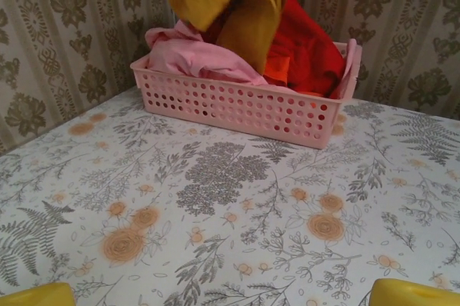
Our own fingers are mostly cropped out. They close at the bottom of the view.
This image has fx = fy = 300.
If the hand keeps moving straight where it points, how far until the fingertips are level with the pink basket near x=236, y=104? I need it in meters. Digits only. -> 0.389
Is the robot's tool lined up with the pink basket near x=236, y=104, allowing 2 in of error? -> yes
